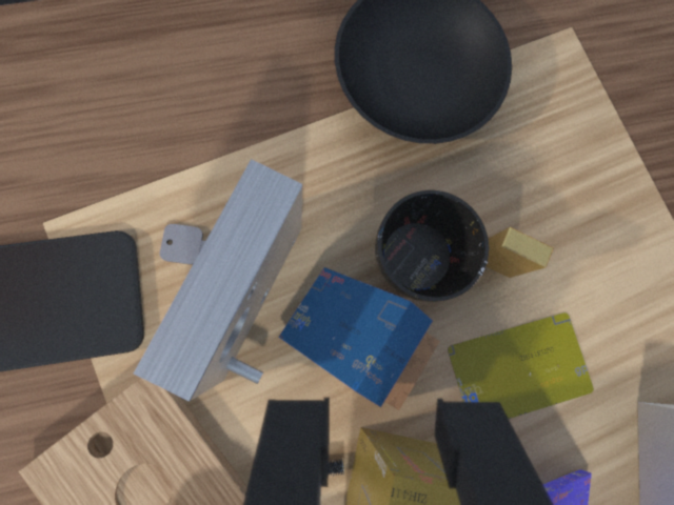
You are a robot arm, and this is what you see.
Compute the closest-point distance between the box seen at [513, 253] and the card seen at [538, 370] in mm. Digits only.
31
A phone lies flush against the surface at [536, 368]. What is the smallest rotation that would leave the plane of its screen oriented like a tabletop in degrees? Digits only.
0
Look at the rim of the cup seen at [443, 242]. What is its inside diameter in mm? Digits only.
61
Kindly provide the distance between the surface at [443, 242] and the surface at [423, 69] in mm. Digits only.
124
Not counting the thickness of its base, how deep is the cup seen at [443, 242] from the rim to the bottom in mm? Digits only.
41
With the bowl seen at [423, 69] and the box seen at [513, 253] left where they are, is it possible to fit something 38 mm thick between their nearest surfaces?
yes
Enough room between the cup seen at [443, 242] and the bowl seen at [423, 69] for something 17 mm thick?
yes
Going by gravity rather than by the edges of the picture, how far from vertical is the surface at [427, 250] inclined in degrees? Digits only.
90
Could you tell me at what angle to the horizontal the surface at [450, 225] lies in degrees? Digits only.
72
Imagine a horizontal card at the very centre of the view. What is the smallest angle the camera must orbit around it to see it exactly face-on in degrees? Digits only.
10
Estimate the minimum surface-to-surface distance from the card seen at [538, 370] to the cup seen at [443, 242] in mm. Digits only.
36
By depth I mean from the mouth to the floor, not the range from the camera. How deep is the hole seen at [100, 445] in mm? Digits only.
10
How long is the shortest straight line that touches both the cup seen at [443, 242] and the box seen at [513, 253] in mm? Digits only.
5
